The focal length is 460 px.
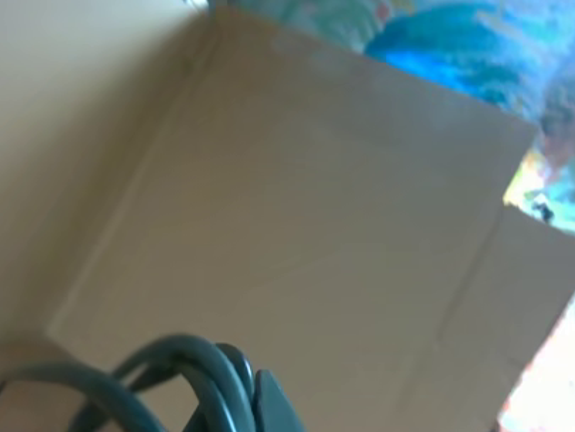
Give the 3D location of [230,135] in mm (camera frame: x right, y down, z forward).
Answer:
(-116, -161, 926)

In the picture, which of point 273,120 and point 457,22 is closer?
point 273,120

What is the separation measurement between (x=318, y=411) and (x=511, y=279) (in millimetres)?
392

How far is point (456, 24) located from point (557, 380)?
1.911m

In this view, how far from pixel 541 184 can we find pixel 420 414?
6.232 feet

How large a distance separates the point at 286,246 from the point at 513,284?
38.4 cm

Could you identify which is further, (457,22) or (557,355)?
(457,22)

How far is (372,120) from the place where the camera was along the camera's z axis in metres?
0.875

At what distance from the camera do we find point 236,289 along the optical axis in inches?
34.34

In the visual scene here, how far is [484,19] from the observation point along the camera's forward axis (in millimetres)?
2635

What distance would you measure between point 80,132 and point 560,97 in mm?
2399

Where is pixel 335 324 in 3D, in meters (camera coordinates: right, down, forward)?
(0.084, 0.193, 0.822)

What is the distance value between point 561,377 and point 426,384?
1705mm

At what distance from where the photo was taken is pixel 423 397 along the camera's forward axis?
0.772m

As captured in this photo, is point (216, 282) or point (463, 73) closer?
point (216, 282)

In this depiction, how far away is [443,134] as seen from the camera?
0.844 m

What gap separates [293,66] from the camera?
3.031 ft

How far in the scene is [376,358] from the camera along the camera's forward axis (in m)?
0.797

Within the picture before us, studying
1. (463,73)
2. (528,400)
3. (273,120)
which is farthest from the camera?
(463,73)

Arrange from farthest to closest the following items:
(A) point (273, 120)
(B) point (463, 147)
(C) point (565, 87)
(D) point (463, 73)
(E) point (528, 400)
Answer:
1. (D) point (463, 73)
2. (C) point (565, 87)
3. (E) point (528, 400)
4. (A) point (273, 120)
5. (B) point (463, 147)

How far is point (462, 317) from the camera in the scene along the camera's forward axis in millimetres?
778

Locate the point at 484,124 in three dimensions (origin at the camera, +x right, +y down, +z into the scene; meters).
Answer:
(0.341, -0.159, 0.833)

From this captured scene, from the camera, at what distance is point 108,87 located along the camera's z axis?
2.593 feet
